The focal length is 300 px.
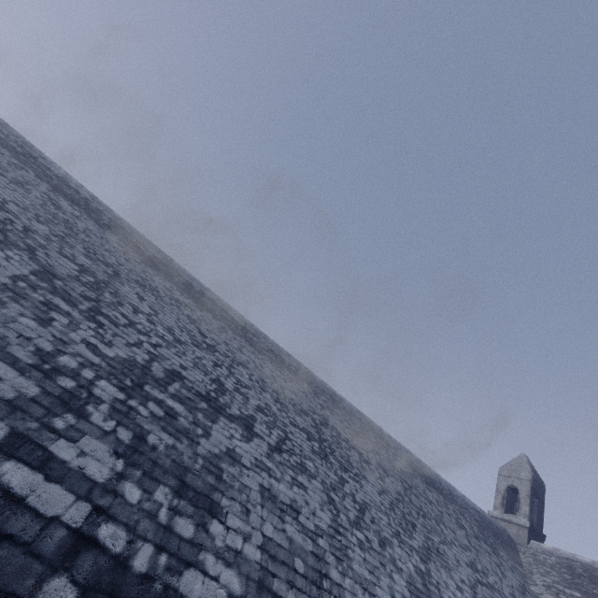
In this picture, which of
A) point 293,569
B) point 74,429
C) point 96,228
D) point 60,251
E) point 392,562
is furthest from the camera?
point 96,228

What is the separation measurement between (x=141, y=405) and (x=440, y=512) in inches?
433

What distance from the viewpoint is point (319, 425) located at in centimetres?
935

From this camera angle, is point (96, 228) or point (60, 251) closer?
point (60, 251)

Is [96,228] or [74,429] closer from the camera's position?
[74,429]

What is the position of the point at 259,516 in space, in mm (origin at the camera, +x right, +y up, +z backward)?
(-684, -3743, -5152)

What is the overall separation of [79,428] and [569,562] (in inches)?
711

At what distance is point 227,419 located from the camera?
6.54m

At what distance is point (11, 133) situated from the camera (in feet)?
32.0

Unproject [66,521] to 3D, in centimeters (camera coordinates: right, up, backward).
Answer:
(-259, -249, -334)

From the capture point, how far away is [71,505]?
3.47 m

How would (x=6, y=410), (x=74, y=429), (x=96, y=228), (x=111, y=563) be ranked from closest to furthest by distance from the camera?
(x=111, y=563) < (x=6, y=410) < (x=74, y=429) < (x=96, y=228)

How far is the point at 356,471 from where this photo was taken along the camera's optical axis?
8695 mm

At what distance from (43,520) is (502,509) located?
19475mm

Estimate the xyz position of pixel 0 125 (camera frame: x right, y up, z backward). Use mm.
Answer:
(-9626, 5589, -9641)

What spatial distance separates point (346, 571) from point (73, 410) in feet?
18.2

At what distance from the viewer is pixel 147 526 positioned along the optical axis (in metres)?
3.85

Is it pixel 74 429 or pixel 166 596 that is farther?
pixel 74 429

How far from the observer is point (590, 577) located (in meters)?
11.0

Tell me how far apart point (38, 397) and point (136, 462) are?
1.62 meters

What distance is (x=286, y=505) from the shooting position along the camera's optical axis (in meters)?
5.75

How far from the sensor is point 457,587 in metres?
7.72

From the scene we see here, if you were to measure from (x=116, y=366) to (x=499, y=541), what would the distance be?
53.1ft
